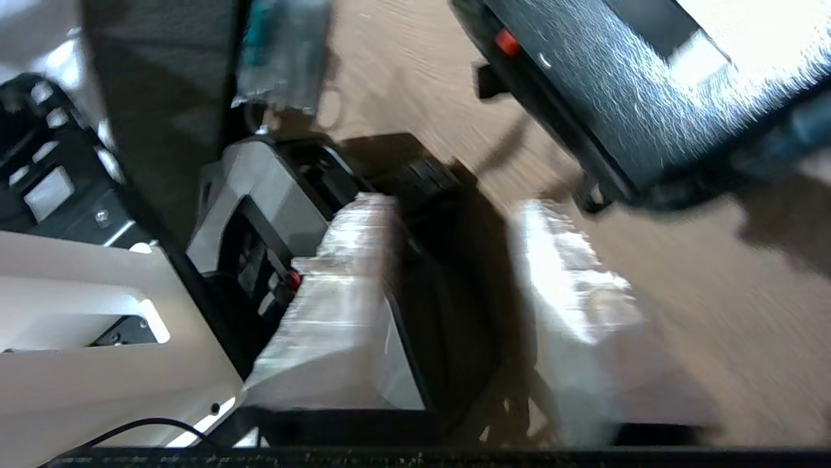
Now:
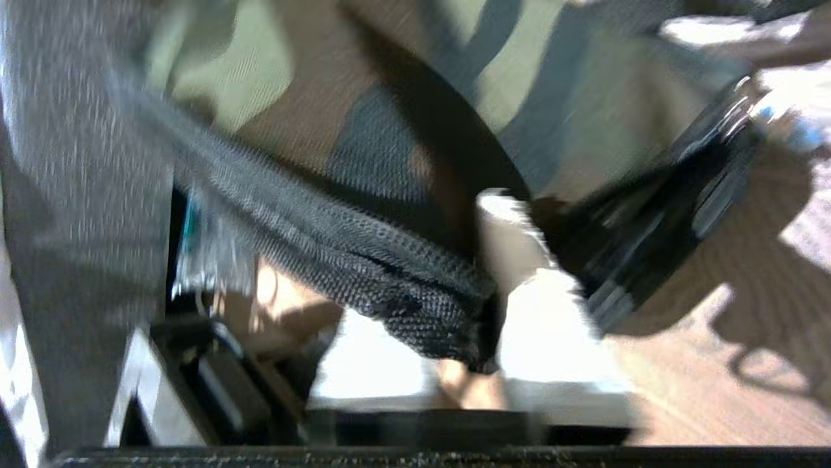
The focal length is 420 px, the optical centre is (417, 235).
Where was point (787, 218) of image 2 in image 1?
out of view
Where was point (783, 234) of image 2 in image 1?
out of view
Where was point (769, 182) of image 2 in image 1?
out of view
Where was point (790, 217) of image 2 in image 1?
out of view
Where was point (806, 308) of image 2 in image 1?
out of view
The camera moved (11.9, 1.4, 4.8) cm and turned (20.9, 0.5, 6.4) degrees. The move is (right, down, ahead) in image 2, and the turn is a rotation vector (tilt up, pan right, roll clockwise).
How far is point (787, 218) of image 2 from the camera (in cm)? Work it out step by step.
Same point in image 1: out of view, so can't triangulate
Depth by eye ≈ 29.0 cm
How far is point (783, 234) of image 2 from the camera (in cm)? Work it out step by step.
Same point in image 1: out of view, so can't triangulate
Depth by eye ≈ 29.1 cm
